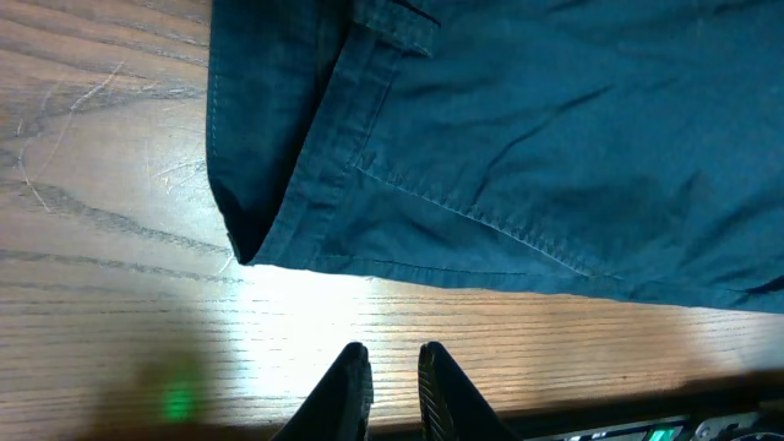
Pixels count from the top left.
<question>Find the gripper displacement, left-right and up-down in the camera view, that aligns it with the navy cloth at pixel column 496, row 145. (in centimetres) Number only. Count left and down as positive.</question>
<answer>[-4.8, -2.2]</answer>
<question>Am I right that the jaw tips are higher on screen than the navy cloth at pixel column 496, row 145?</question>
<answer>no</answer>
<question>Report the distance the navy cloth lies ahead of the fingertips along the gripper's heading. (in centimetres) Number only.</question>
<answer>11.3</answer>
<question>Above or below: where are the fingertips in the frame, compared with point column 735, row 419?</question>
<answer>above</answer>
